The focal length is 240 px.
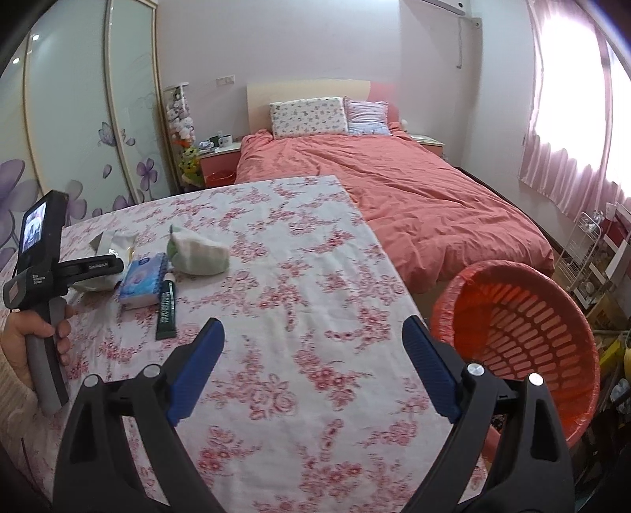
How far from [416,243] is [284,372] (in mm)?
643

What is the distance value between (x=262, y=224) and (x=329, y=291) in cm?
15.5

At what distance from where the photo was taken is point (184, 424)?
129 mm

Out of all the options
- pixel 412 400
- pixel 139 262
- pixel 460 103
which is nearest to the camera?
pixel 412 400

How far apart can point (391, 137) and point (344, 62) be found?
924 mm

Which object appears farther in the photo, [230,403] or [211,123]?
[211,123]

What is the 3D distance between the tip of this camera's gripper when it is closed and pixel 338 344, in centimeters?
7.2

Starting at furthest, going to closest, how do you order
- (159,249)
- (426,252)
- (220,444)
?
1. (426,252)
2. (159,249)
3. (220,444)

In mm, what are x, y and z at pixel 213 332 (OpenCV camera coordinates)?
(-44, 33, 97)

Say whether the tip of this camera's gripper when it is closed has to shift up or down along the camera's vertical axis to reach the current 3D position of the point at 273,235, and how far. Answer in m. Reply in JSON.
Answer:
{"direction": "up", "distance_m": 0.065}

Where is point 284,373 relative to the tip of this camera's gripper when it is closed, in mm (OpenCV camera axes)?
(-24, 52, 40)

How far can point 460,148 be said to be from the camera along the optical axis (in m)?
2.49

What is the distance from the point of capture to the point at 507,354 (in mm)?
308

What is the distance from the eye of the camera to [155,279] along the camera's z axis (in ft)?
0.73

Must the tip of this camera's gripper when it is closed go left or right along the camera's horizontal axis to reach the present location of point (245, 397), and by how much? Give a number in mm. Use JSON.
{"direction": "left", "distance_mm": 51}

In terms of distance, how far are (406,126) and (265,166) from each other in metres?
1.76

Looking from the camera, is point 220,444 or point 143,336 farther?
point 143,336

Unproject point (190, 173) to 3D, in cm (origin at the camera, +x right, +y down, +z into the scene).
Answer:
(-121.3, -83.2, 205.2)

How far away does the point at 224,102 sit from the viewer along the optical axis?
6.064 ft

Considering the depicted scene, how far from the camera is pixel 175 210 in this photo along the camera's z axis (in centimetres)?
39.3

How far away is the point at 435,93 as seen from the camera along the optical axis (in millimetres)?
2031

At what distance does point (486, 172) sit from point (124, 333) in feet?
10.54

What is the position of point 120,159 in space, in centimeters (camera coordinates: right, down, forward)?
(-139.8, -71.1, 121.7)

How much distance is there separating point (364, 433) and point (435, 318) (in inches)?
5.43

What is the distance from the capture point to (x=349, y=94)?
1921 millimetres

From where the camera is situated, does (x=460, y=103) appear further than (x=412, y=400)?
Yes

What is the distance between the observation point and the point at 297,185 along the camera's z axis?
44.0cm
